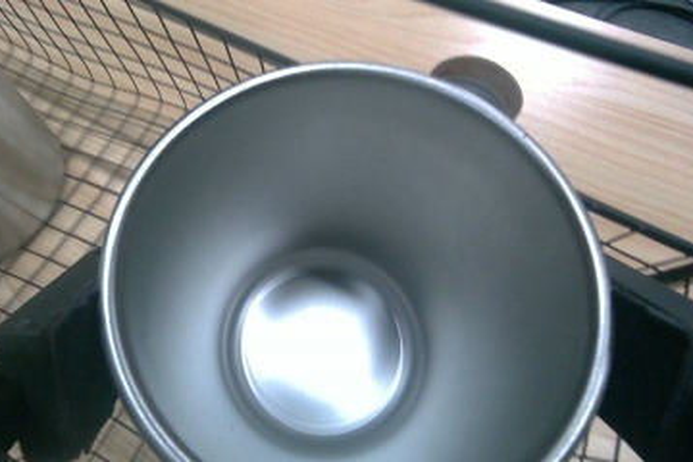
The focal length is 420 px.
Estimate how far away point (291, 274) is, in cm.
11.8
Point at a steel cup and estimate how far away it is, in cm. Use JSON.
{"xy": [357, 268], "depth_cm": 11.6}
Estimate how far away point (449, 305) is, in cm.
9.6
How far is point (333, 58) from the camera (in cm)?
22.8
